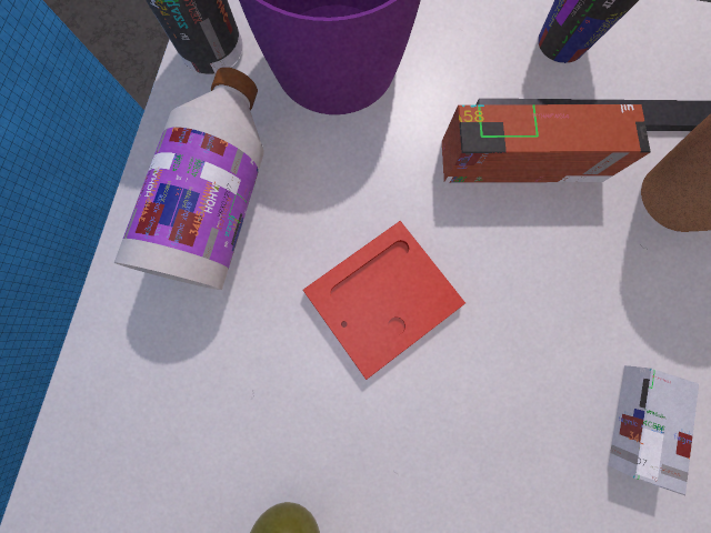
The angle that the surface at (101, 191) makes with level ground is 90 deg.
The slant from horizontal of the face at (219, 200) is 51 deg.
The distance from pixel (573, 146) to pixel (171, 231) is 10 in.
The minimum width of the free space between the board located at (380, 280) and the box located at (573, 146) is 2 in.
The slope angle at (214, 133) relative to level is 24 deg.
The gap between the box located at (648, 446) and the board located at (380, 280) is 5 in.
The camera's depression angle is 78 deg.
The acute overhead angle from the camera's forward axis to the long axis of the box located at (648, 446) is 16 deg.
